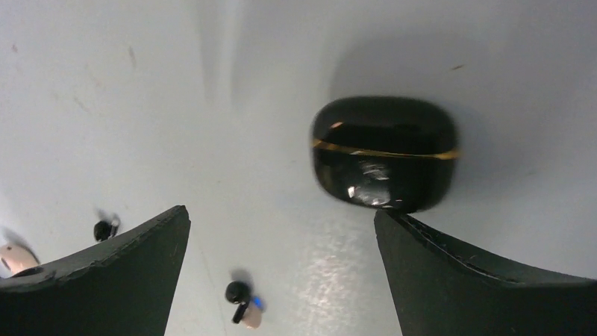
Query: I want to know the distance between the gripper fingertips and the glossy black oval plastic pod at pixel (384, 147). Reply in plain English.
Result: The straight-line distance between the gripper tips and the glossy black oval plastic pod at pixel (384, 147) is 5.9 centimeters.
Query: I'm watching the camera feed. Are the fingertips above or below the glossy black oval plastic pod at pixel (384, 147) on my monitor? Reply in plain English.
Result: The fingertips appear below the glossy black oval plastic pod at pixel (384, 147) in the picture.
